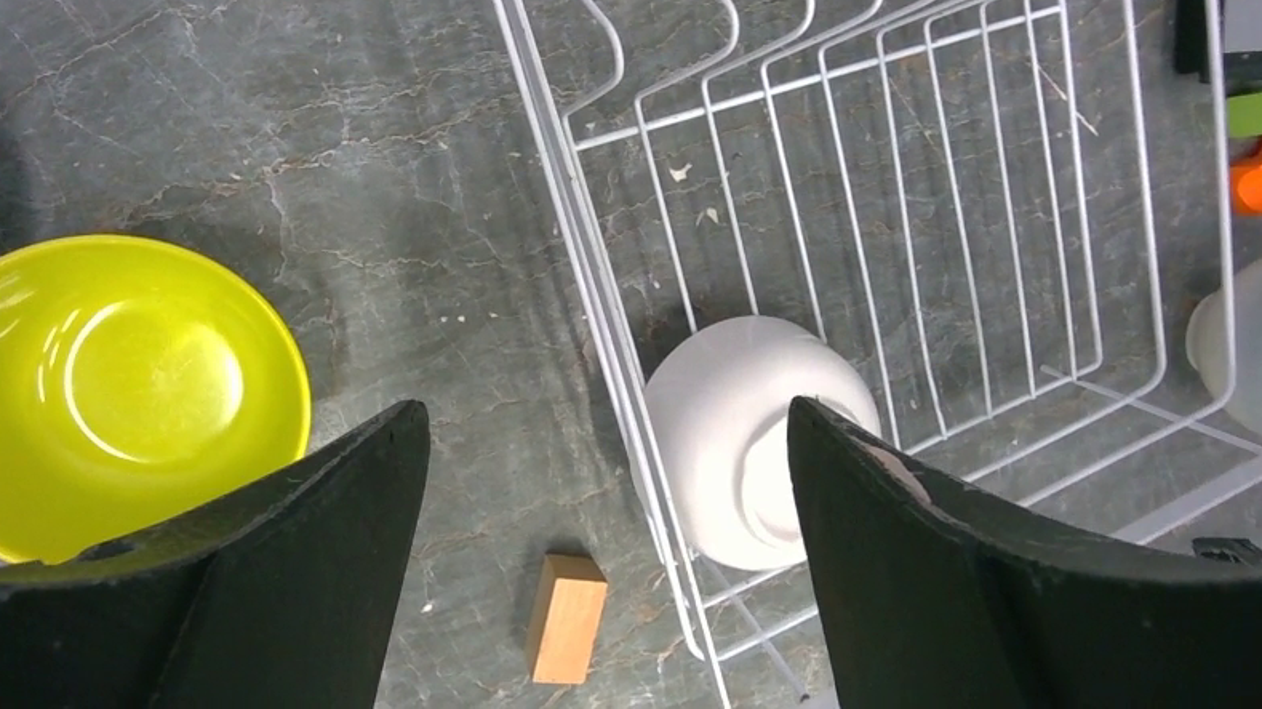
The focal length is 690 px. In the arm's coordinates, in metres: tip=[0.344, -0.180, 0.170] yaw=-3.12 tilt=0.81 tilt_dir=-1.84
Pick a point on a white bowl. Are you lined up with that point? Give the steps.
White bowl: at (750, 364)
Going straight down, the gripper lands at: (504, 331)
Error right in the picture ≈ 0.087 m
Error up in the picture ≈ -0.009 m
Picture right, in the arm's axes = (cos(yaw), sin(yaw)) = (cos(-3.12), sin(-3.12)) = (-1.000, -0.022)
Picture up, in the arm's axes = (-sin(yaw), cos(yaw)) = (0.022, -1.000)
Move = error right × picture right + error up × picture up = 0.087 × (-1.000, -0.022) + (-0.009) × (0.022, -1.000) = (-0.087, 0.007) m
Target = tip + move = (0.344, -0.180) + (-0.087, 0.007) = (0.257, -0.173) m
Distance to move = √((-0.087)² + 0.007²) = 0.087 m
Lined up (within 0.02 m)? 0.087 ≥ 0.02, so no
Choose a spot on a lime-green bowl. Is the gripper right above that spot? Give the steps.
Lime-green bowl: at (120, 396)
Going straight down, the gripper lands at: (504, 331)
Error right in the picture ≈ -0.144 m
Error up in the picture ≈ -0.017 m
Picture right, in the arm's axes = (cos(yaw), sin(yaw)) = (cos(-3.12), sin(-3.12)) = (-1.000, -0.022)
Picture up, in the arm's axes = (-sin(yaw), cos(yaw)) = (0.022, -1.000)
Move = error right × picture right + error up × picture up = -0.144 × (-1.000, -0.022) + (-0.017) × (0.022, -1.000) = (0.144, 0.020) m
Target = tip + move = (0.344, -0.180) + (0.144, 0.020) = (0.488, -0.160) m
Distance to move = √(0.144² + 0.020²) = 0.145 m
Lined up (within 0.02 m)? 0.145 ≥ 0.02, so no
